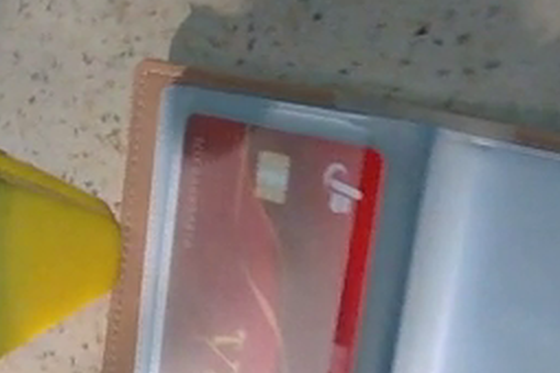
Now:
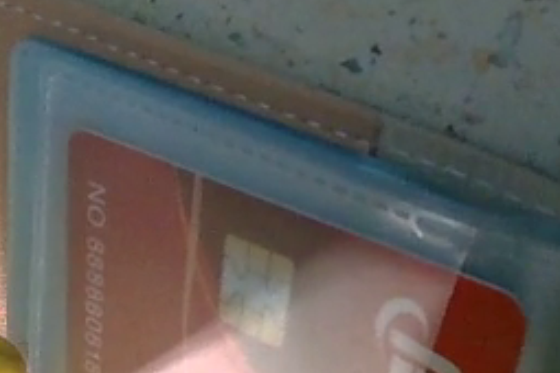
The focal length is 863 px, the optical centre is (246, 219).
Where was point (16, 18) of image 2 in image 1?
[173, 66]
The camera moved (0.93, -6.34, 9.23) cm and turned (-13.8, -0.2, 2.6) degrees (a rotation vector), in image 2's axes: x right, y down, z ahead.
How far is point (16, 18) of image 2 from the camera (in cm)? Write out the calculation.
Match in image 1: (173, 66)
Lens distortion: small
Without the rotation = (173, 66) rotated by (13.8, 0.2, -2.6) degrees = (158, -159)
Disparity in y = -159 − 18 = -177 px
Pixels from centre = -159 − 219 = -378 px
Depth = (focal length × move down − pixels from centre × move ahead) / disparity = (863 × (-6.34) − (-378) × 9.23) / (-177) = (-5471.42 − (-3488.94)) / (-177) = -1982.48 / (-177) = 11.2 cm
